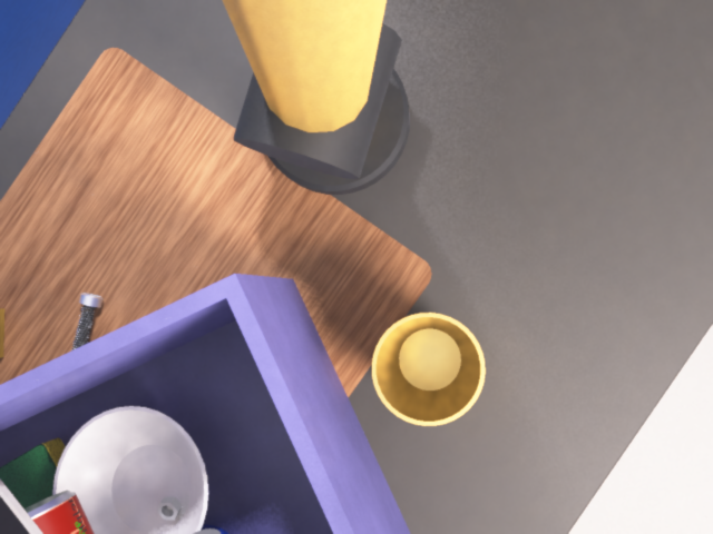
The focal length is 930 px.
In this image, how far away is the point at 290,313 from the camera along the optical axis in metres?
0.689

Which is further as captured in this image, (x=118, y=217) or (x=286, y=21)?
(x=118, y=217)

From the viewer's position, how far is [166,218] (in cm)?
79.3

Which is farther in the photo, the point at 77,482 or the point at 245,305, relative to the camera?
the point at 77,482

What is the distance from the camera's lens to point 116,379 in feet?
2.593

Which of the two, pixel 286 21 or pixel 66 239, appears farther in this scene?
pixel 66 239

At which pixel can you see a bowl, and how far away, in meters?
[135,473], 0.762 meters

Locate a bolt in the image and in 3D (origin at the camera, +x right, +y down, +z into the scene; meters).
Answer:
(86, 318), at (-0.227, 0.043, 0.783)

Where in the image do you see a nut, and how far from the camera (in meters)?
[167,512], 0.744 meters

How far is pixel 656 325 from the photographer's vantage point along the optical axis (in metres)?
0.754

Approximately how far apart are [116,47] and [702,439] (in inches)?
46.33

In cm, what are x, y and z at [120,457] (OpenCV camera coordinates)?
(-19.3, 15.7, 76.6)

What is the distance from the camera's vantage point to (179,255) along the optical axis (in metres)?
0.791

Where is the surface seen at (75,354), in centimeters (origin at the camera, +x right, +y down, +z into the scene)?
(-17.2, 5.3, 57.1)

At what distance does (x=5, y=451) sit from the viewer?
0.797 m

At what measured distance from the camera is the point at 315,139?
61.7 centimetres

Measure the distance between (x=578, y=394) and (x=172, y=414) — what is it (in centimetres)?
33.7

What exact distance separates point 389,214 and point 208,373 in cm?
20.2

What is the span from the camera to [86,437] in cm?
74.6

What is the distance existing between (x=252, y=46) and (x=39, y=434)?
509 millimetres

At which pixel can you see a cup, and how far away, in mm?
(428, 368), 766 mm
